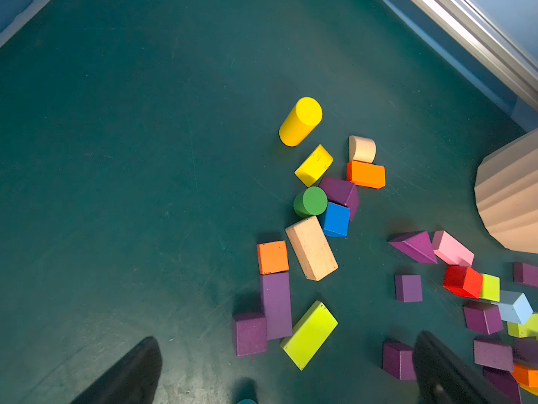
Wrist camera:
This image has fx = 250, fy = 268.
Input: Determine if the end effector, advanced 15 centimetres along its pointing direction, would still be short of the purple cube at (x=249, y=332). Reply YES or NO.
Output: NO
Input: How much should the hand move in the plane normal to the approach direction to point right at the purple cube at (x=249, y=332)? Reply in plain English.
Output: Move the gripper 3.2 centimetres to the left and 12.4 centimetres down.
